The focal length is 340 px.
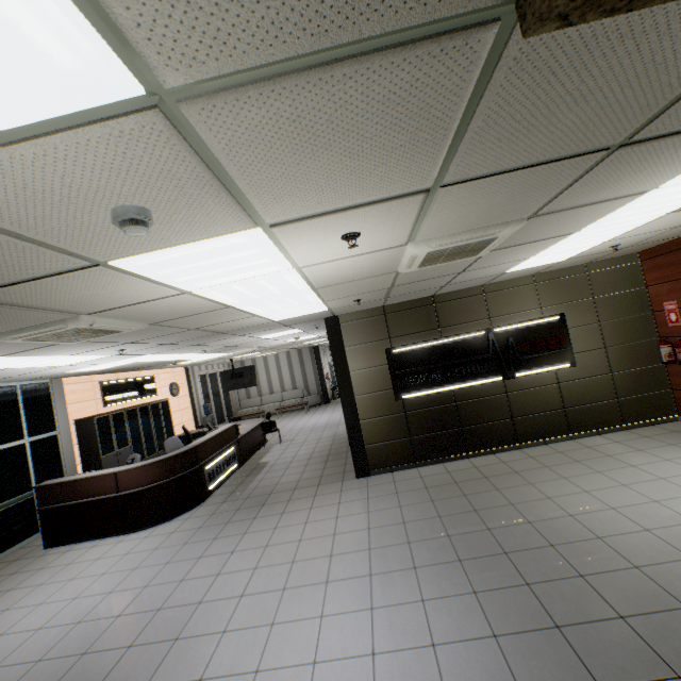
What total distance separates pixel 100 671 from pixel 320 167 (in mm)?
4772

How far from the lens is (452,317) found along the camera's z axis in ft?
22.3

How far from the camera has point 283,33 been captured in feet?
2.79

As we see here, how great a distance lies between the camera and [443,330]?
680cm

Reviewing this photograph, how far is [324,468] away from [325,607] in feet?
14.4

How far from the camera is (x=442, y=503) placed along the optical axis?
16.7 feet

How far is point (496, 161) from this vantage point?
5.72ft

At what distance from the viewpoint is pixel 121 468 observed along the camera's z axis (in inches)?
252

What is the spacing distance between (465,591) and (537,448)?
4.08 metres

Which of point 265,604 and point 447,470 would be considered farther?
point 447,470

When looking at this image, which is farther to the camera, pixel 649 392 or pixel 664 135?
pixel 649 392

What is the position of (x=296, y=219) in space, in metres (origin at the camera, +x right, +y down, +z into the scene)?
(-0.26, -0.70, 1.98)

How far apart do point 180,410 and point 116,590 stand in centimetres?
933

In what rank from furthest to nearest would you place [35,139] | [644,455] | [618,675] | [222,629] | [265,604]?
[644,455], [265,604], [222,629], [618,675], [35,139]

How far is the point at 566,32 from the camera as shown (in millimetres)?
1023

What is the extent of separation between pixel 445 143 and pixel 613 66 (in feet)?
1.95

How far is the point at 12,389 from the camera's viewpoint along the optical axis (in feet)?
23.7

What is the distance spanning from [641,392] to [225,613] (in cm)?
781

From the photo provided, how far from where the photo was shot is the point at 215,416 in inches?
642

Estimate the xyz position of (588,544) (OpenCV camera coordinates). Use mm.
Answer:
(2628, 2155, 3602)

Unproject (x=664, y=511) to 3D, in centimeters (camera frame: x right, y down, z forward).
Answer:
(370, 195, 389)

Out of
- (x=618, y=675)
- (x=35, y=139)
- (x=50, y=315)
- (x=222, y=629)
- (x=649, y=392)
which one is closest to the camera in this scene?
(x=35, y=139)
